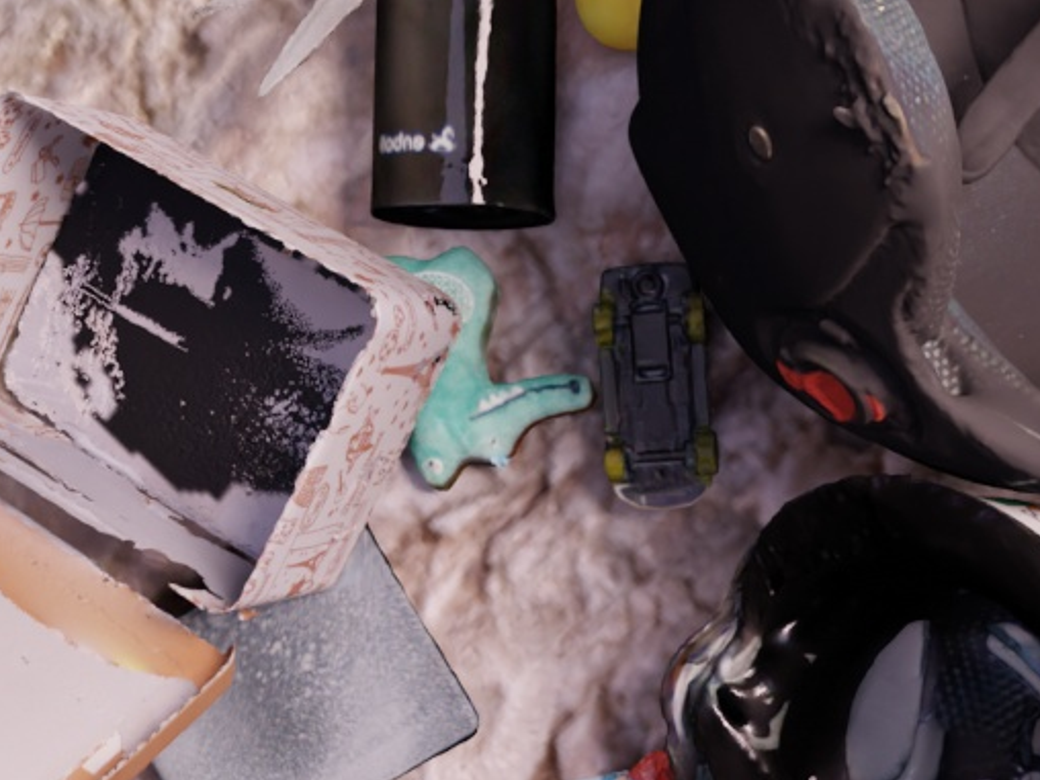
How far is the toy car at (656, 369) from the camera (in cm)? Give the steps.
Opposite edges: (647, 263), (664, 507)
Physical span ≈ 9.0 cm
Span in the image = sqrt((664 - 647)^2 + (507 - 263)^2) = 245 px
Focal length ≈ 1880 px
Distance from the camera = focal length * physical span / span in the image = 1880 * 9.0 / 245 = 69.1 cm
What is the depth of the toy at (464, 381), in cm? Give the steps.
Opposite edges: (447, 249), (445, 489)
Physical span ≈ 9.0 cm
Span in the image = sqrt((447 - 445)^2 + (489 - 249)^2) = 240 px
Distance from the camera = focal length * physical span / span in the image = 1880 * 9.0 / 240 = 70.5 cm
